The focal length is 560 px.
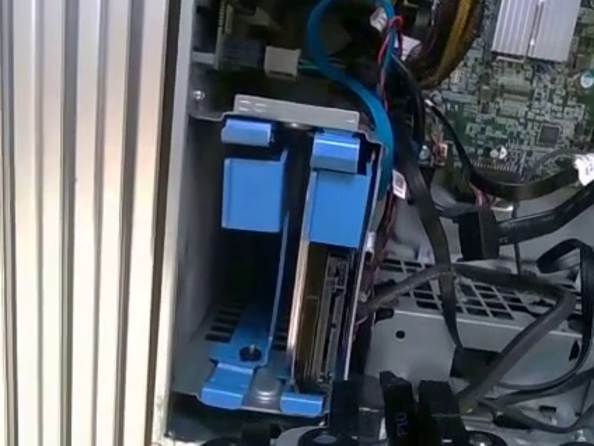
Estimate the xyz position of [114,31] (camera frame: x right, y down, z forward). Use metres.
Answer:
(-0.111, -0.117, 0.349)

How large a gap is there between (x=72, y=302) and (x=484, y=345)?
11.01 inches

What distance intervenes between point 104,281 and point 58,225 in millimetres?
48

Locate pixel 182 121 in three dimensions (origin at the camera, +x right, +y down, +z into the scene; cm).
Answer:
(-3.7, -3.3, 18.7)

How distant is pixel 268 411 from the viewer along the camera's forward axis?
0.719 ft

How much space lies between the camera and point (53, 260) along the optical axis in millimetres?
389

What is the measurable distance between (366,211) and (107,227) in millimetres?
232

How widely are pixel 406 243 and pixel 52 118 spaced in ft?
0.789

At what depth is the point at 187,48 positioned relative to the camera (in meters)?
0.180

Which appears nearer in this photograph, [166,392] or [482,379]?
[166,392]

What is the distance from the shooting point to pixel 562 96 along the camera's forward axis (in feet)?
1.020

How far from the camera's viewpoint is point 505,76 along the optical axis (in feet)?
1.022

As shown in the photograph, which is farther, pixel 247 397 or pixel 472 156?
pixel 472 156

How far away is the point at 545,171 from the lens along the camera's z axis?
32.3cm

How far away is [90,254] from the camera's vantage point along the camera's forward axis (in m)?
0.386

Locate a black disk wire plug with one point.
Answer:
(399, 410)

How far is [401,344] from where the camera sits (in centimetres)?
27.5

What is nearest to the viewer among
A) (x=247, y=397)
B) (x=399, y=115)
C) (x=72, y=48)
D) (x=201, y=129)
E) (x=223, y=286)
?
(x=201, y=129)
